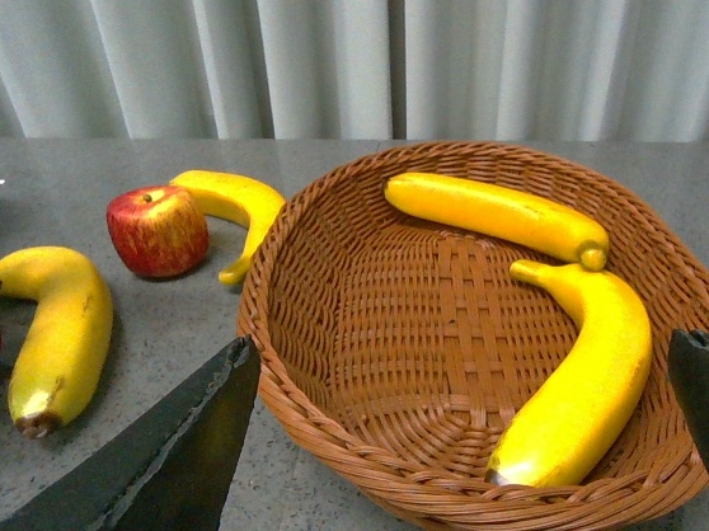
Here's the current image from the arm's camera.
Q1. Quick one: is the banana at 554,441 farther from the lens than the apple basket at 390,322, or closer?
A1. closer

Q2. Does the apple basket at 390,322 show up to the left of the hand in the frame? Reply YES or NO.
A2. YES

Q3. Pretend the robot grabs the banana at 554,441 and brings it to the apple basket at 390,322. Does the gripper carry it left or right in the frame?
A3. left

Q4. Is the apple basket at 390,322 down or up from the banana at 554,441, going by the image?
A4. up

